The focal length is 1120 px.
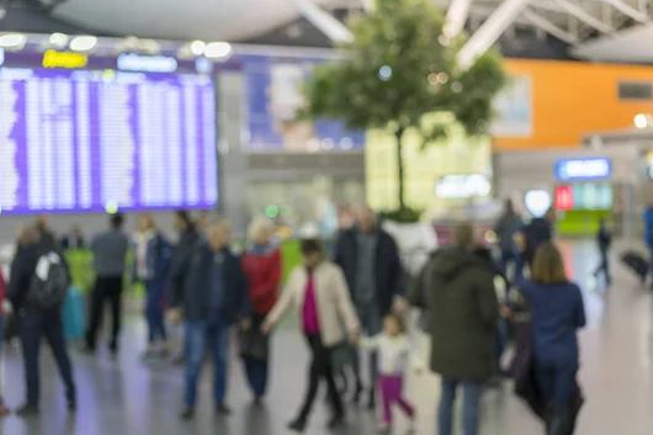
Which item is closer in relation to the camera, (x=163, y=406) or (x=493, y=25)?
(x=163, y=406)

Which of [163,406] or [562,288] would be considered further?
[163,406]

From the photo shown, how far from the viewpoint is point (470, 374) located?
698cm

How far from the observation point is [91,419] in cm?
902

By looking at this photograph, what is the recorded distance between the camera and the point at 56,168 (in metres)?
16.4

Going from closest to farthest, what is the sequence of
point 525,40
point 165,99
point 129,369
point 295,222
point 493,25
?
1. point 129,369
2. point 165,99
3. point 493,25
4. point 295,222
5. point 525,40

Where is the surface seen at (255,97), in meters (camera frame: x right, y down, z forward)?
(-2.52, -4.25, 39.85)

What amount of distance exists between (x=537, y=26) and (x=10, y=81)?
117 ft

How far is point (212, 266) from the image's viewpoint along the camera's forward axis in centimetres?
913

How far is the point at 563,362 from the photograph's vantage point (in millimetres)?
6626

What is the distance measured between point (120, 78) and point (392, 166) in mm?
26279

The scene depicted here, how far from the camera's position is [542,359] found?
6.64 m

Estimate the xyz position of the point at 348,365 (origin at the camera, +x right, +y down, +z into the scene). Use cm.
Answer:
(22, 148, 1125)

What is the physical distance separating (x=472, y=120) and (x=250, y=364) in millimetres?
13506

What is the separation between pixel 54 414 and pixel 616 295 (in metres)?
12.0

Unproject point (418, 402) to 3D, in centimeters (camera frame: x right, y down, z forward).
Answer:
(78, 157, 955)

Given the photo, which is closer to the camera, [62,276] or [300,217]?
[62,276]

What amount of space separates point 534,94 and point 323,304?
3826 cm

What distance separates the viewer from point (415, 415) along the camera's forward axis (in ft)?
29.2

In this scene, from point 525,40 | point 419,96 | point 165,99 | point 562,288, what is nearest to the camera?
point 562,288

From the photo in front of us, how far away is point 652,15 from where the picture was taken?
133 ft

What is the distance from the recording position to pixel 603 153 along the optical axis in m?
40.8

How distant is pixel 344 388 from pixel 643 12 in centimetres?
3365
